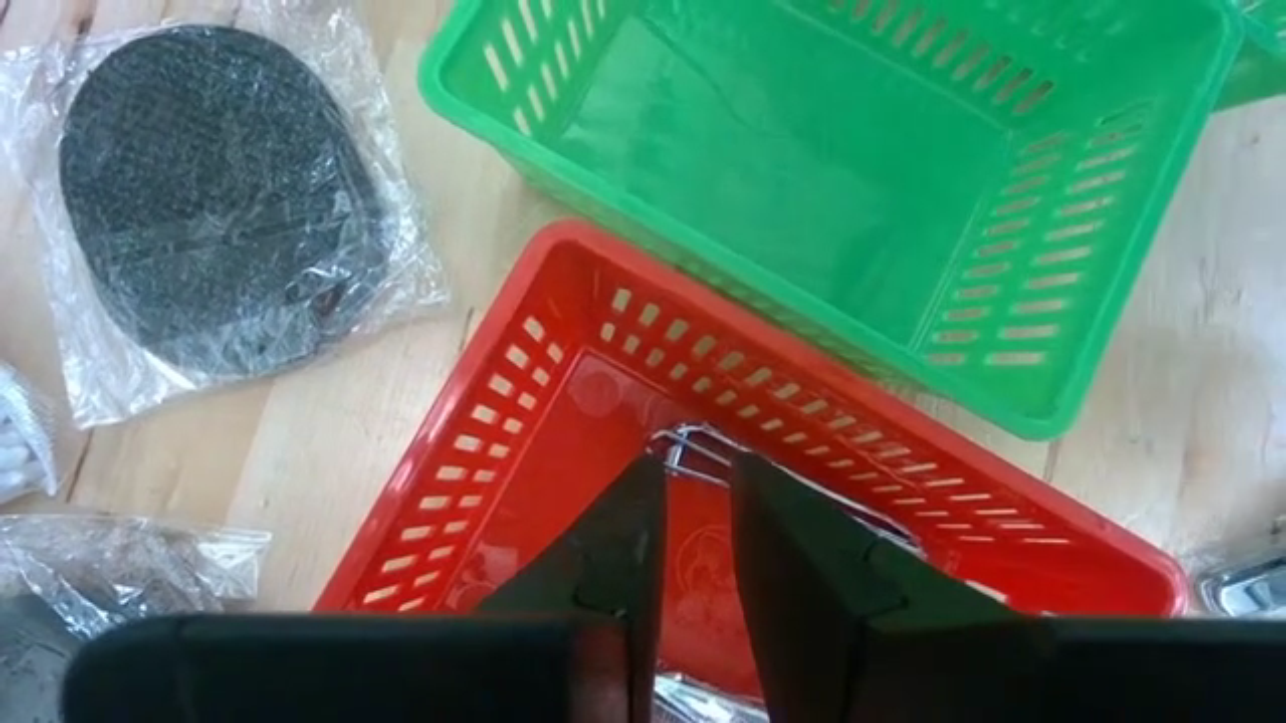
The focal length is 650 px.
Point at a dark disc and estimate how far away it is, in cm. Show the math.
Position in the image: (222, 199)
Endpoints: (84, 252), (354, 148)
Span in the image = sqrt((354 - 84)**2 + (252 - 148)**2) = 289 px
Real span ~ 7.3 cm
Distance = focal length * real span / span in the image = 650 * 7.3 / 289 = 16.4 cm
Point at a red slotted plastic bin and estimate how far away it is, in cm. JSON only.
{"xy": [613, 354], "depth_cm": 18.0}
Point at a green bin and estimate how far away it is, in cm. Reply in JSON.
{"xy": [895, 161], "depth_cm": 19.7}
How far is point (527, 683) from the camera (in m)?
0.035
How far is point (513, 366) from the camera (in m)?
0.140
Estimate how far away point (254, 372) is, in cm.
16.9
